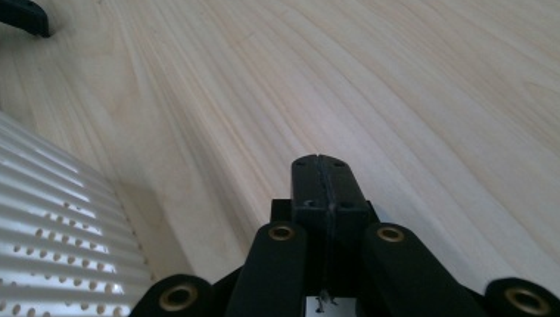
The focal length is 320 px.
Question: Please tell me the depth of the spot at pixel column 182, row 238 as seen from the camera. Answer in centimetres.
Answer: 15 cm

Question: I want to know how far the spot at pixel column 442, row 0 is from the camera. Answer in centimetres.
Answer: 18 cm

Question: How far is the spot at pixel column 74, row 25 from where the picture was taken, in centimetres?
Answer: 24 cm

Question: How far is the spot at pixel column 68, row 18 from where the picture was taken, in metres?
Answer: 0.25 m

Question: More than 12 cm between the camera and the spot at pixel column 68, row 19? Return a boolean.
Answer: true

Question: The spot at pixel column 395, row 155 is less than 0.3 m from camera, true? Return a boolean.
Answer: true

